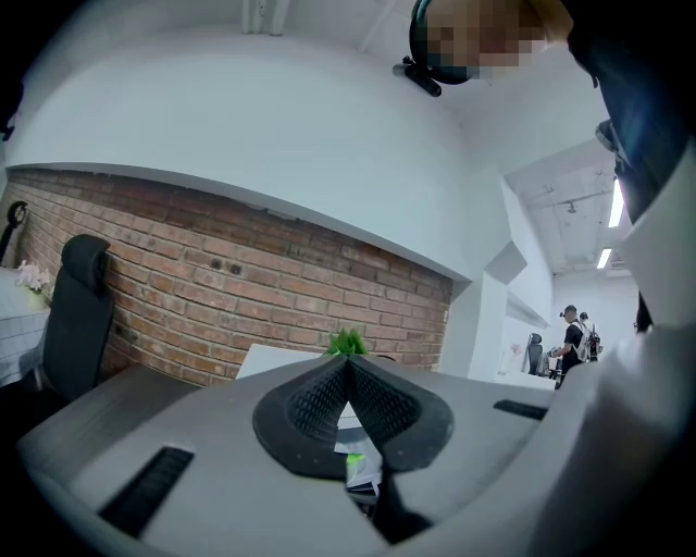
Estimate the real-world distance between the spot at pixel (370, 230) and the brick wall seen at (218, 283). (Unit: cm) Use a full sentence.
As the crow flies, the spot at pixel (370, 230) to the brick wall seen at (218, 283) is 54 cm.
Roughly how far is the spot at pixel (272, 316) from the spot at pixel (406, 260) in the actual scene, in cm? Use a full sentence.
From the spot at pixel (272, 316) to the spot at pixel (406, 260) it is 63 cm.
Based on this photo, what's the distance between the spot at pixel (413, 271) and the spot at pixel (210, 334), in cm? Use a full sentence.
The actual distance between the spot at pixel (413, 271) and the spot at pixel (210, 334) is close to 89 cm.
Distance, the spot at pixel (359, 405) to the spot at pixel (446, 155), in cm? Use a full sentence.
The spot at pixel (359, 405) and the spot at pixel (446, 155) are 129 cm apart.
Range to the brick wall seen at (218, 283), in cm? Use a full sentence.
The brick wall seen at (218, 283) appears at a camera distance of 46 cm.
